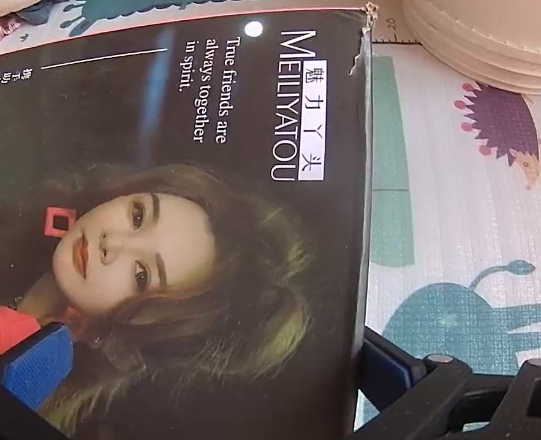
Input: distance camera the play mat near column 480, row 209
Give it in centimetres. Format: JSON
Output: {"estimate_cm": 46.4}
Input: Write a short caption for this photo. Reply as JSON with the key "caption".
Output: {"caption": "A dark printed box with a woman's portrait, held by a gripper above a mat with animal pictures"}
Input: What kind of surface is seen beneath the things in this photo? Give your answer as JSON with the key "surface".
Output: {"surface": "a pale mat printed with colourful cartoon animals"}
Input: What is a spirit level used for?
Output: A spirit level is used to check whether a surface is perfectly horizontal or vertical.
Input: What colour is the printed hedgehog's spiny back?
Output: Purple
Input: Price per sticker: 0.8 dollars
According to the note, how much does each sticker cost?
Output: 0.8 dollars
